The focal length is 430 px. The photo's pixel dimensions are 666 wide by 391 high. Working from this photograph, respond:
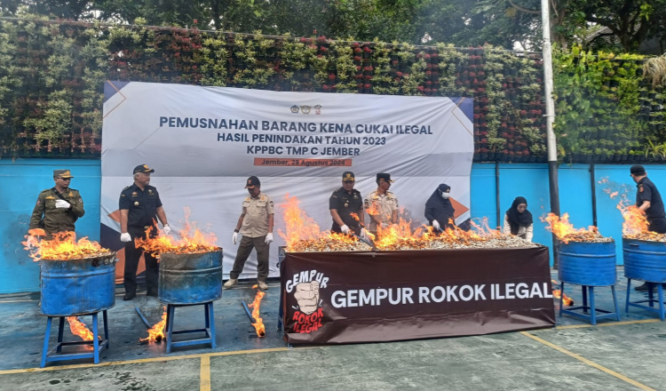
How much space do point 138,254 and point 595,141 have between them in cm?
1020

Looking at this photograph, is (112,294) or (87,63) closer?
(112,294)

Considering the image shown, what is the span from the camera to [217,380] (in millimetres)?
4148

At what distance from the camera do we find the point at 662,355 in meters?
4.84

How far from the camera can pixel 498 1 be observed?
1418 cm

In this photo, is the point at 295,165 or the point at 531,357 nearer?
the point at 531,357

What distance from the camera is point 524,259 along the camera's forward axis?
18.8 feet

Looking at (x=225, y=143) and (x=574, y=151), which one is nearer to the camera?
(x=225, y=143)

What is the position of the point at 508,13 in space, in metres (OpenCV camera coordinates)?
(5.75, -5.96, 14.05)

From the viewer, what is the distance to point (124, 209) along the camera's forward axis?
23.8 feet

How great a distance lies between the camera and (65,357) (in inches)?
177

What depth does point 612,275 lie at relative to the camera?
19.3 ft

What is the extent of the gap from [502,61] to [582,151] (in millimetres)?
2824

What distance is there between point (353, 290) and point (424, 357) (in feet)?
3.65

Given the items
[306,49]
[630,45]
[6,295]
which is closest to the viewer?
[6,295]

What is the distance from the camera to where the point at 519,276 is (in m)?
5.70

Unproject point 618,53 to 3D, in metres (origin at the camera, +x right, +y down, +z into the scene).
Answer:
(7.31, -3.63, 10.97)

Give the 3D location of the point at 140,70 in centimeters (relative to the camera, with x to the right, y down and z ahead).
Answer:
(-373, -242, 830)

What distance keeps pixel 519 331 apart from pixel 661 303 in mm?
2355

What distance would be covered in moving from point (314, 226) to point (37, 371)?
420 cm

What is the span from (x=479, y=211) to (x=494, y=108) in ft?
7.94

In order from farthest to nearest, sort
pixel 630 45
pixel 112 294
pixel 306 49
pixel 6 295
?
pixel 630 45, pixel 306 49, pixel 6 295, pixel 112 294

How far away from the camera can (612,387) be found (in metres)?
3.98
